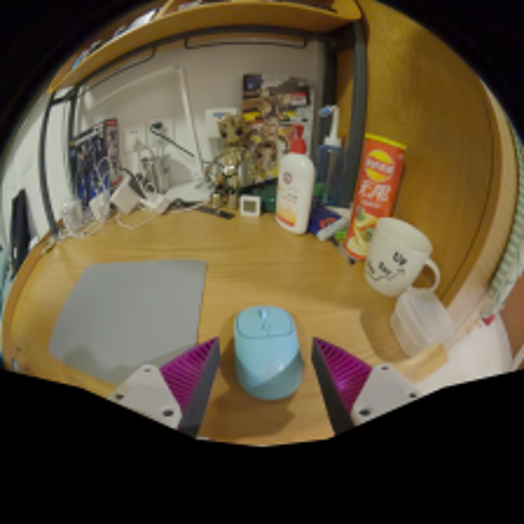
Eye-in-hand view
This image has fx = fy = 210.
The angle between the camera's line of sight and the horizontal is 39 deg.
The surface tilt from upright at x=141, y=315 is 90 deg.
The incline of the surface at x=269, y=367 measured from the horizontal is 17 deg.
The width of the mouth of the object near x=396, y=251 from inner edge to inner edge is 0.086 m.
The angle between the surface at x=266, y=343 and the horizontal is 11 deg.
